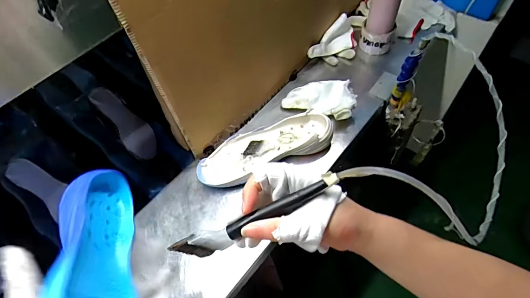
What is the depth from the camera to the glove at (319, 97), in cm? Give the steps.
Edge pixels: (281, 103), (356, 100)
Actual size across the view ≈ 17.4 cm
Size in pixels = √((356 - 281)² + (103 - 100)²) = 75 px
Focal length ≈ 320 px
Distance = focal length × actual size / size in pixels = 320 × 17.4 / 75 = 74.2 cm
